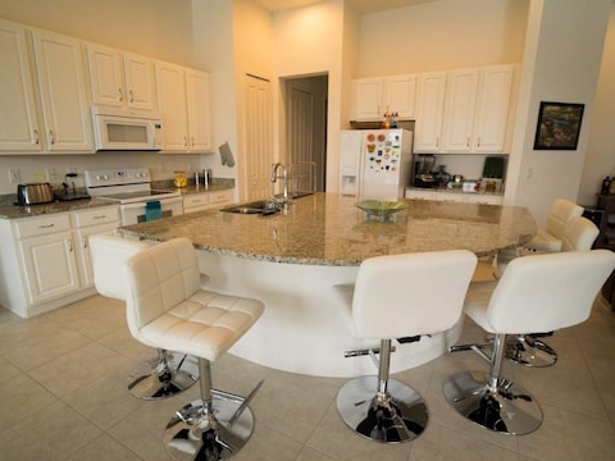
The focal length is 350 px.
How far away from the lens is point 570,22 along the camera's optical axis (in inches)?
146

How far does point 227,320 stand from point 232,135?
11.4ft

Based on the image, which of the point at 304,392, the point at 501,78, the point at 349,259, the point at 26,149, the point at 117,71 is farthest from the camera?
the point at 501,78

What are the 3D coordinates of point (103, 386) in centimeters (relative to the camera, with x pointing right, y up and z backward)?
(-123, -94, -206)

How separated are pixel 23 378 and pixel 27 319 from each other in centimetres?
94

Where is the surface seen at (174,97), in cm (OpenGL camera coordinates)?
(-158, 158, -407)

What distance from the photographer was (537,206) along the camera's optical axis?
417 centimetres

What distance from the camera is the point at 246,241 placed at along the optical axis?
1.78 metres

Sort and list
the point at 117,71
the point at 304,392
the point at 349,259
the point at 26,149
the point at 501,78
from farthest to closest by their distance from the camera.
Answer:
the point at 501,78 > the point at 117,71 > the point at 26,149 > the point at 304,392 > the point at 349,259

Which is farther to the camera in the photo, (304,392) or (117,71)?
(117,71)

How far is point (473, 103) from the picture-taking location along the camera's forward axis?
4307mm

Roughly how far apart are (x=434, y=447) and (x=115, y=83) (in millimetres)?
4015

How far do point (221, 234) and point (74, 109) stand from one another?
240cm

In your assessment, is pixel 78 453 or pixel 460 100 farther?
pixel 460 100

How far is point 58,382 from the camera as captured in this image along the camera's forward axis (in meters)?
2.09

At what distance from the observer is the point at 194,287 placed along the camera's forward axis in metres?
1.76

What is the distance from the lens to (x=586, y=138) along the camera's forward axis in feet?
13.1

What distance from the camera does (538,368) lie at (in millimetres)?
2277

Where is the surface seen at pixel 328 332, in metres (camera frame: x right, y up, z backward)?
(0.12, -0.61, -2.06)

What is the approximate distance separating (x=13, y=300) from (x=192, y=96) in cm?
287

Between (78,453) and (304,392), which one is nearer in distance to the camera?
(78,453)

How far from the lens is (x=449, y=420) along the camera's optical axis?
5.99 feet

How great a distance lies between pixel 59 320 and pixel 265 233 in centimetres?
216
